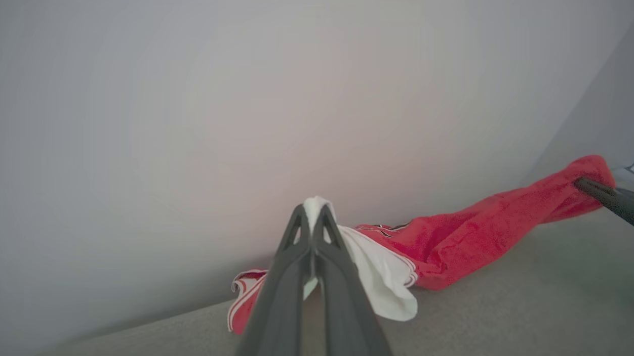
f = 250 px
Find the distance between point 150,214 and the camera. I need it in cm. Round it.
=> 27 cm
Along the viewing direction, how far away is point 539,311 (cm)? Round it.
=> 23 cm
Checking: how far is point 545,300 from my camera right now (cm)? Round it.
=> 24 cm
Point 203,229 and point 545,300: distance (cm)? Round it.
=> 38 cm
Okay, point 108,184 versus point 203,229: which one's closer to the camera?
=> point 108,184
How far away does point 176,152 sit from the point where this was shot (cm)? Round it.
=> 24 cm
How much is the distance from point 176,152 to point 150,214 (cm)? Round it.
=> 8 cm
